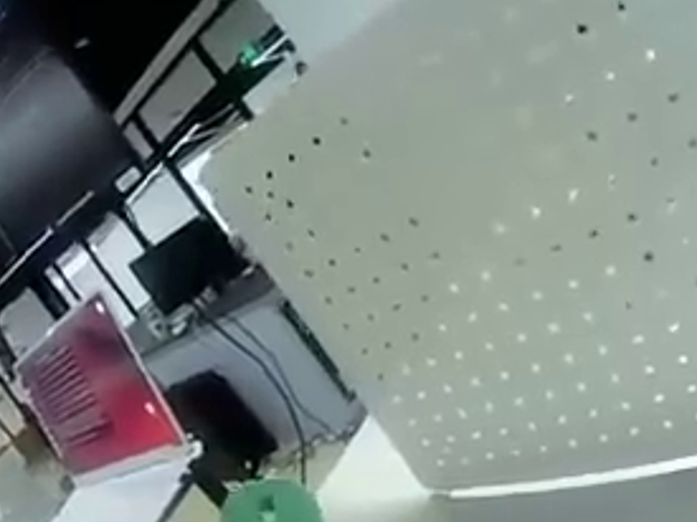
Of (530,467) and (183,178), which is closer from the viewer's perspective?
(530,467)

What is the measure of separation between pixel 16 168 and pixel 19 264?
0.394 feet

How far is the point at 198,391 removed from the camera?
258.5cm

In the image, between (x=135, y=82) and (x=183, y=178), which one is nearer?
(x=135, y=82)

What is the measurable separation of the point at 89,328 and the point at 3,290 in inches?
5.16

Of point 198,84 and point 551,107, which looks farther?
point 198,84

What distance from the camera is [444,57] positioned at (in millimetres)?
281

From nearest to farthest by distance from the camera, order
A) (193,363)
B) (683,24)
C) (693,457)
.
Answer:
(683,24) → (693,457) → (193,363)

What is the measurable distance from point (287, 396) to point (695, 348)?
2.41 metres

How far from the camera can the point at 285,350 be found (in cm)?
255.0

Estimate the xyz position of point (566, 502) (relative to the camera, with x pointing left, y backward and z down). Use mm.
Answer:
(-185, -380, 189)

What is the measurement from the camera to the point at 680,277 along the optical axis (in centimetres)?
27.6

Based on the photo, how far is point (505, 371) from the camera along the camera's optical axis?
37.1cm

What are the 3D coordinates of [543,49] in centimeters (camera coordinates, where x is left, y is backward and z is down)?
(-10.5, -25.4, -11.1)

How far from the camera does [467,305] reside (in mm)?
359

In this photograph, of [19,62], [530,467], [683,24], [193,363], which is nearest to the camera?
[683,24]

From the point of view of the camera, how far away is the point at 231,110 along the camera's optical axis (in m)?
4.20

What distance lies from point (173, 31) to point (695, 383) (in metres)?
4.35

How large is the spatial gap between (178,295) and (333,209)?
278.6 centimetres

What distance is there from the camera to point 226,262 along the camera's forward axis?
10.409 feet

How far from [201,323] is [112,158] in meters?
2.28

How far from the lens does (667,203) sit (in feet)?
0.85

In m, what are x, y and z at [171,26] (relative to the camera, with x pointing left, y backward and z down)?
(1.315, -3.759, -1.870)
